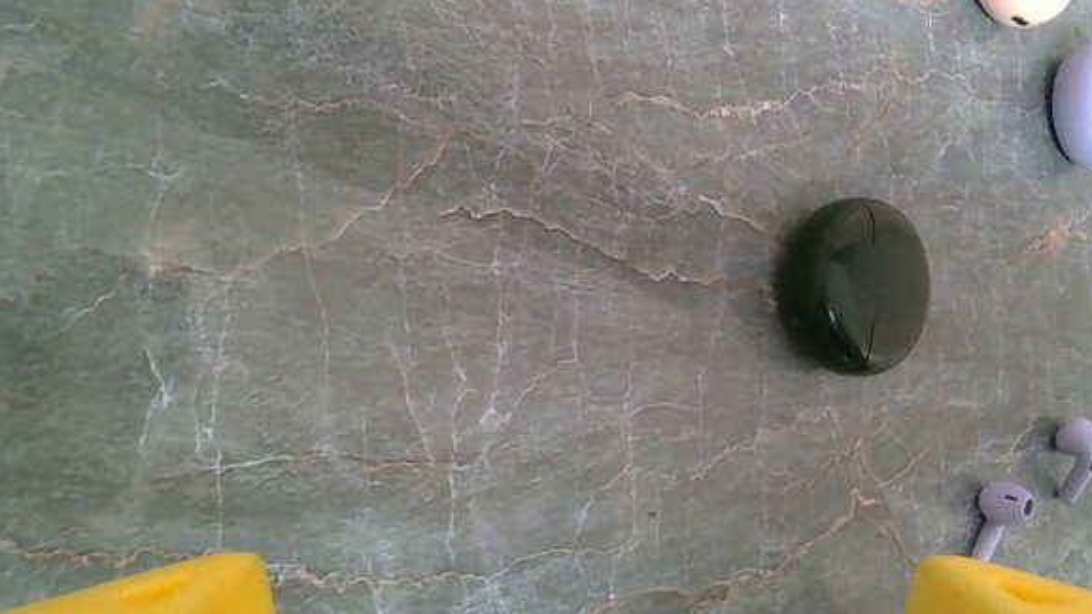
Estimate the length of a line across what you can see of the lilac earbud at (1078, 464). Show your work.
True size ≈ 2.7 cm
Edge pixels: (1075, 420), (1080, 492)
Size in pixels = sqrt((1080 - 1075)^2 + (492 - 420)^2) = 72 px
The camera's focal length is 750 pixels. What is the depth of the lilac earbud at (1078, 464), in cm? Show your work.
Depth = focal length * true size / size in pixels = 750 * 2.7 / 72 = 28.1 cm
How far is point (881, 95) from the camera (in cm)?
23.1
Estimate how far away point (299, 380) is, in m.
0.137
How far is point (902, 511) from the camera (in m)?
0.234
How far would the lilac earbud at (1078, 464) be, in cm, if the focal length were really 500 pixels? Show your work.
Depth = focal length * true size / size in pixels = 500 * 2.7 / 72 = 18.8 cm
